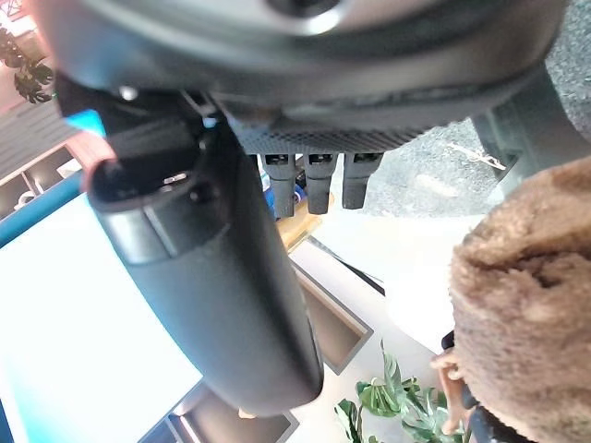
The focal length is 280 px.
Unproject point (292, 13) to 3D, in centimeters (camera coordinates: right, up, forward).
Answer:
(0.0, 3.2, 4.1)

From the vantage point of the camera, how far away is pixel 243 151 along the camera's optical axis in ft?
0.217

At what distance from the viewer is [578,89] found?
8.69 inches

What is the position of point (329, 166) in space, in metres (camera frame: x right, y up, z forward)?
(0.020, 0.037, 0.158)

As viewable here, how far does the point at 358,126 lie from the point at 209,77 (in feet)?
0.108

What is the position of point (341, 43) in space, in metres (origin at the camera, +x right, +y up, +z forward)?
(0.008, 0.030, 0.045)

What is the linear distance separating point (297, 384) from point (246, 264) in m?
0.060

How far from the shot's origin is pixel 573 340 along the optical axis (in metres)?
0.106

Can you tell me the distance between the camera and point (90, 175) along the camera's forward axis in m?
0.059

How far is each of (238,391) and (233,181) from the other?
0.243ft

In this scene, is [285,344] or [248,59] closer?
[248,59]

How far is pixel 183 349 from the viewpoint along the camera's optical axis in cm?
8.0

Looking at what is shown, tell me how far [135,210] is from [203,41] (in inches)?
1.27

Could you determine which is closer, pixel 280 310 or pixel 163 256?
pixel 163 256

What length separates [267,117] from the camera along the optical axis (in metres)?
0.062

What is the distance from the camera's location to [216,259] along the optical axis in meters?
0.061

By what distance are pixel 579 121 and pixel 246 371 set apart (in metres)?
0.331

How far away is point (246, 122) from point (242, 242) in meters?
0.028

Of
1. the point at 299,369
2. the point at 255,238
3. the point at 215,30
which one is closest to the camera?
the point at 215,30

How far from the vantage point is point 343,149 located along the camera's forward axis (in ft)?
0.301

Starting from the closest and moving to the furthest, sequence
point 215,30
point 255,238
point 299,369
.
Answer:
point 215,30, point 255,238, point 299,369

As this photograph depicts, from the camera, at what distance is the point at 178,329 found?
7.4cm

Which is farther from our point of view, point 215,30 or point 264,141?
point 264,141
